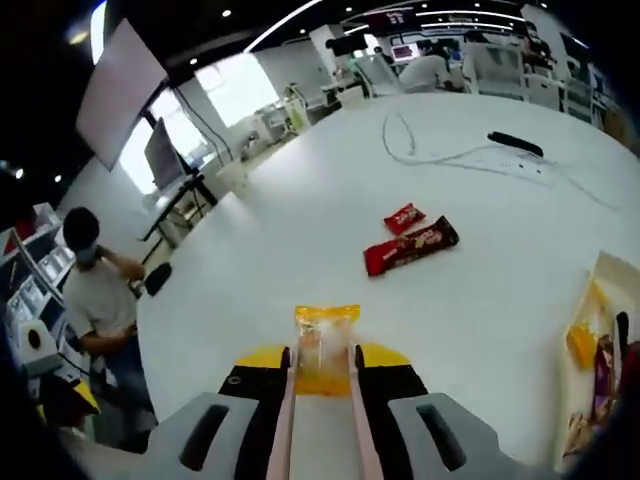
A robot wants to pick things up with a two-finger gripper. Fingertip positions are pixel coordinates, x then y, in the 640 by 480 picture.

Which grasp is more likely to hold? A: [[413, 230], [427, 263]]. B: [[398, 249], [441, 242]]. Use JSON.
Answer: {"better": "A", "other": "too_narrow"}

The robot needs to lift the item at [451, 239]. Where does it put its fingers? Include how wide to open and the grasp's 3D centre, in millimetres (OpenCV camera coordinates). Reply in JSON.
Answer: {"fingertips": [[416, 268], [423, 225]], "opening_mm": 56, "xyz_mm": [97, -2, 197]}

